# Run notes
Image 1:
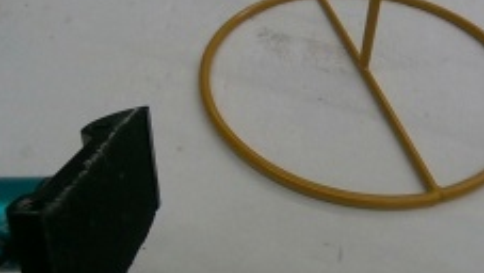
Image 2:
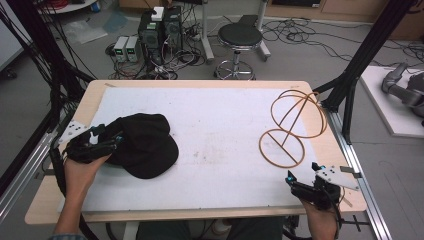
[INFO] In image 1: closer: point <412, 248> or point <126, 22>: point <412, 248>
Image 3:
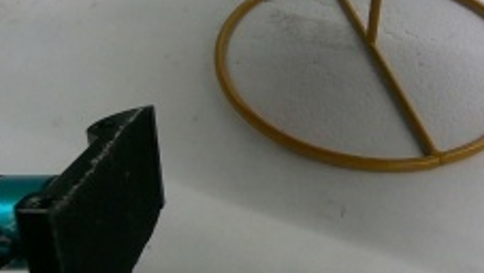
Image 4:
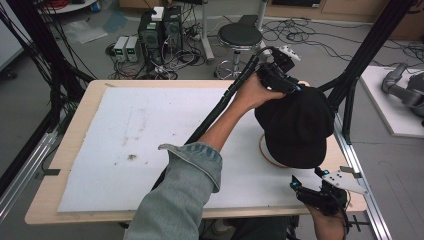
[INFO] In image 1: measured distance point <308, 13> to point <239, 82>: 7.1 cm
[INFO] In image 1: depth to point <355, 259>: 15.9 cm
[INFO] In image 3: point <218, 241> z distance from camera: 16.8 cm
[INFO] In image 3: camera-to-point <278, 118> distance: 20.6 cm
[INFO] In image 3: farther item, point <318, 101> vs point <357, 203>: point <318, 101>
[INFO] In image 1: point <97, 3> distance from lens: 27.4 cm
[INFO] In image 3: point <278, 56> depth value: 23.5 cm
